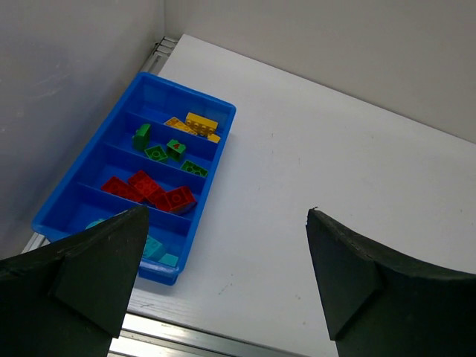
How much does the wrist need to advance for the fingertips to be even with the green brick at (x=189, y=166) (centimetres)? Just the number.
27.5
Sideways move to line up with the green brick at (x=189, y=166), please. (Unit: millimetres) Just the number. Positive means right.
-85
